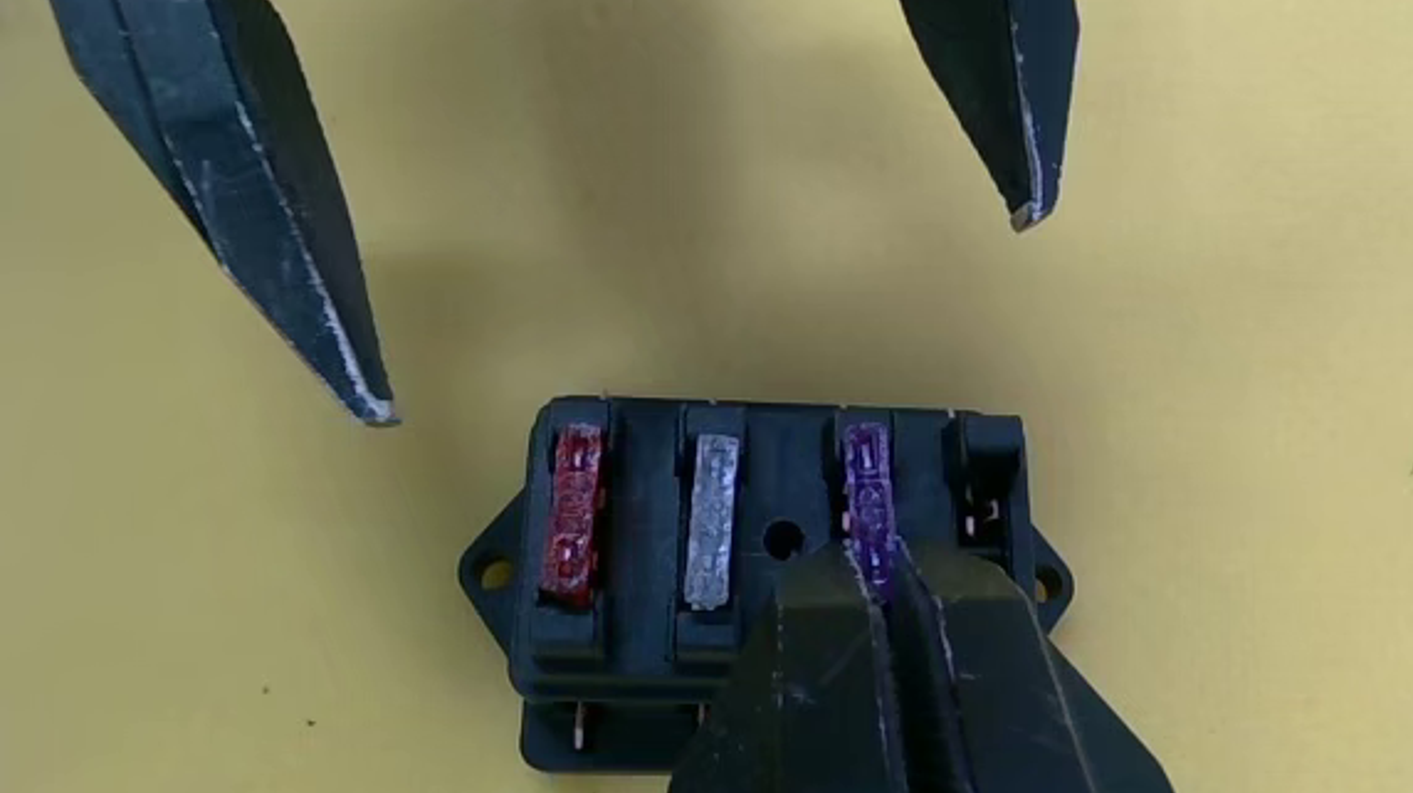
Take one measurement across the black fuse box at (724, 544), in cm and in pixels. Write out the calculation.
Real size ≈ 7.2 cm
Edge pixels: (491, 628), (1023, 437)
Size in pixels = sqrt((1023 - 491)^2 + (628 - 437)^2) = 565 px
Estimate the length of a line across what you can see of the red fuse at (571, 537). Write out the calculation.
Real size ≈ 2.1 cm
Edge pixels: (564, 602), (584, 425)
Size in pixels = sqrt((584 - 564)^2 + (602 - 425)^2) = 178 px
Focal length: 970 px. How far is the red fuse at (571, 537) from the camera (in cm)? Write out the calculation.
Depth = focal length * real size / size in pixels = 970 * 2.1 / 178 = 11.4 cm
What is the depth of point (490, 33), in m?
0.154
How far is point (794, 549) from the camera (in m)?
0.120
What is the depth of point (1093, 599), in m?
0.135
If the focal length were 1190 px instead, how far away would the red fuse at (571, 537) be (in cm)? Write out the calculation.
Depth = focal length * real size / size in pixels = 1190 * 2.1 / 178 = 14.0 cm
